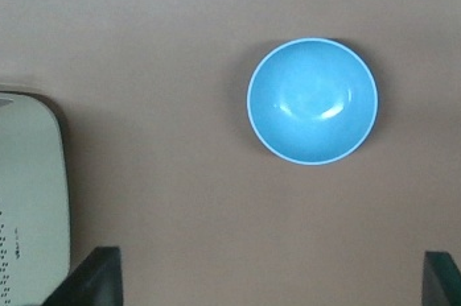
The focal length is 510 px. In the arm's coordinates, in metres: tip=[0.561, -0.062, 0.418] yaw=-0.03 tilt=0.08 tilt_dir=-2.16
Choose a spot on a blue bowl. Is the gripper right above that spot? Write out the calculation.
Blue bowl: pixel (311, 87)
Going straight down, the gripper lands at: (311, 84)
Offset right in the picture ~ -0.001 m
Offset up in the picture ~ -0.003 m
Picture right, in the arm's axes = (cos(yaw), sin(yaw)) = (cos(-0.03), sin(-0.03)) = (1.000, -0.030)
Picture up, in the arm's axes = (-sin(yaw), cos(yaw)) = (0.030, 1.000)
Move = offset right * picture right + offset up * picture up = -0.001 * (1.000, -0.030) + (-0.003) * (0.030, 1.000) = (-0.001, -0.003) m
New position = tip + move = (0.561, -0.062) + (-0.001, -0.003) = (0.560, -0.065) m
Length of the move = sqrt((-0.001)**2 + (-0.003)**2) = 0.003 m
Lined up (within 0.02 m)? 0.003 < 0.02, so yes
